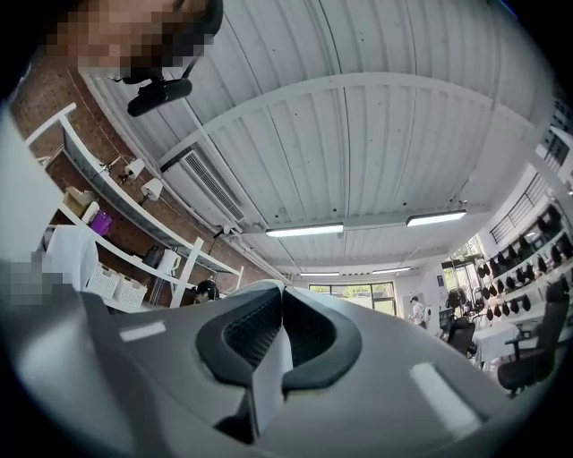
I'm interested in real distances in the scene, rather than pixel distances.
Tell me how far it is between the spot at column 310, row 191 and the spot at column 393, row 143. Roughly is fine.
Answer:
The spot at column 310, row 191 and the spot at column 393, row 143 sit about 1.2 m from each other.
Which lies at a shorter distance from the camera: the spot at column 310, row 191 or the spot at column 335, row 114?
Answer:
Looking at the spot at column 310, row 191 and the spot at column 335, row 114, the camera sits closer to the spot at column 335, row 114.
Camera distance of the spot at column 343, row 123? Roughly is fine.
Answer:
The camera sees the spot at column 343, row 123 at a depth of 1.1 m.
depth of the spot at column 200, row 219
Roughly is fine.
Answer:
The spot at column 200, row 219 sits 2.1 m from the camera.
